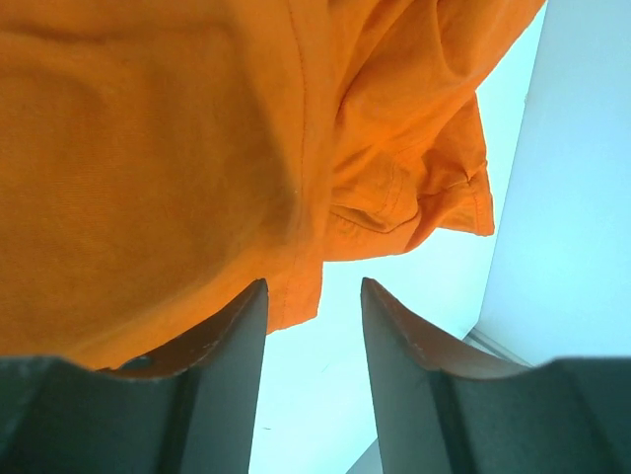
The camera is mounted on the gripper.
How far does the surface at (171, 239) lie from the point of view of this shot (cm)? 12.4
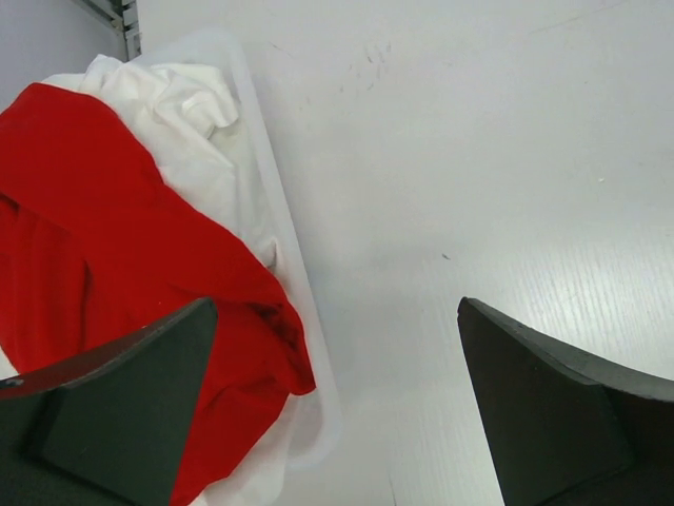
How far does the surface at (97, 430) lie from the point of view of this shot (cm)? 7.9
